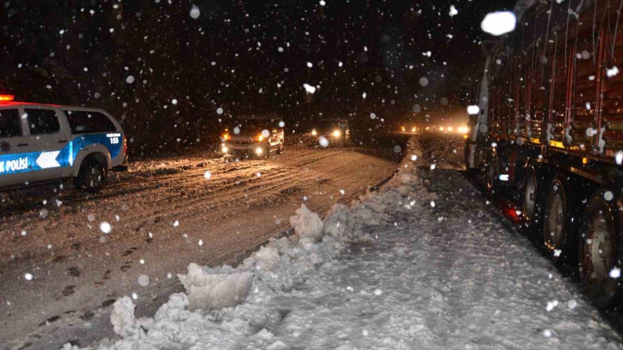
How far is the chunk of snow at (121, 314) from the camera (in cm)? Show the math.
Edge pixels: (121, 297), (122, 337)
Physical span: about 33.3 cm
Span in pixels = sqrt((122 - 121)^2 + (337 - 297)^2) = 40 px
Focal length: about 500 px
Depth = focal length * physical span / span in pixels = 500 * 33.3 / 40 = 416.2 cm
